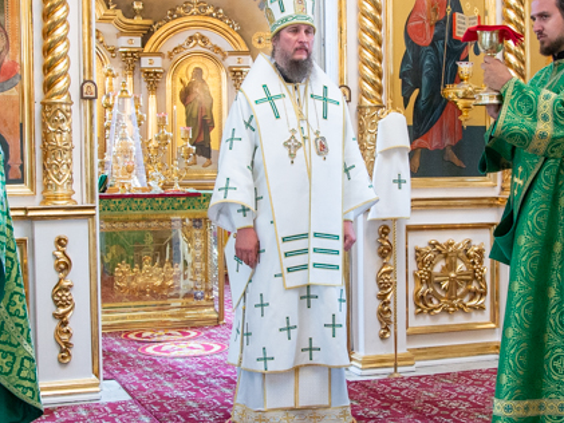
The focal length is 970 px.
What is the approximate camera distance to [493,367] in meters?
6.87

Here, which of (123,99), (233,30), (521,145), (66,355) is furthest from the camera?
(233,30)

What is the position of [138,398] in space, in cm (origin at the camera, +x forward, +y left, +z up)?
(608, 89, -116)

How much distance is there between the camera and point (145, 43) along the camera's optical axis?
12.3m

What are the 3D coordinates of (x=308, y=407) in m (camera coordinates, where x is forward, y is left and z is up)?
(5.11, -0.14, -1.02)

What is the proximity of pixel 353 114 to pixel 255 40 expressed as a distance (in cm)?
601

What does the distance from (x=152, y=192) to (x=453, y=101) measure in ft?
11.2

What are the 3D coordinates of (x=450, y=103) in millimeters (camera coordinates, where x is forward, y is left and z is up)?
(6995, -1222, 781)

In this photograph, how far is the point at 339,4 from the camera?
21.9ft

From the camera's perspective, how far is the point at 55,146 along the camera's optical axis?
19.8ft

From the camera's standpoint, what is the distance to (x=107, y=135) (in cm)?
1097

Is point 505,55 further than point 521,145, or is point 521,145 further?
point 505,55

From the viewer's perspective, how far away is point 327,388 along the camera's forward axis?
5.15 metres

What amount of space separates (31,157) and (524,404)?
135 inches

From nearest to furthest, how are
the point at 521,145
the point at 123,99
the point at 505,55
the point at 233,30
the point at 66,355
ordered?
the point at 521,145 → the point at 66,355 → the point at 505,55 → the point at 123,99 → the point at 233,30

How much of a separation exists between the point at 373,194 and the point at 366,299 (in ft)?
5.04

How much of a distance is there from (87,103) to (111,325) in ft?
10.3

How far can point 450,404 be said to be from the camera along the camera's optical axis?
18.8ft

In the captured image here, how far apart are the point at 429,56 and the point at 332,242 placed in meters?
2.34

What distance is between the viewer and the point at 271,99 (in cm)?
512

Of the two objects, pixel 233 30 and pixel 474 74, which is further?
pixel 233 30

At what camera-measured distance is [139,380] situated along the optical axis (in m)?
6.59
